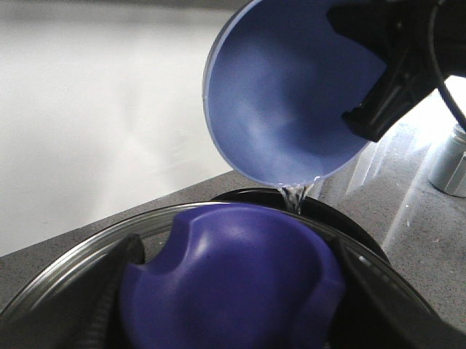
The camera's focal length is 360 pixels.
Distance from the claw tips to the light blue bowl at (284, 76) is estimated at 8 inches.
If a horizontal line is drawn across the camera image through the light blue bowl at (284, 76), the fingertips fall below it.
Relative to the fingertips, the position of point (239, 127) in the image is higher.
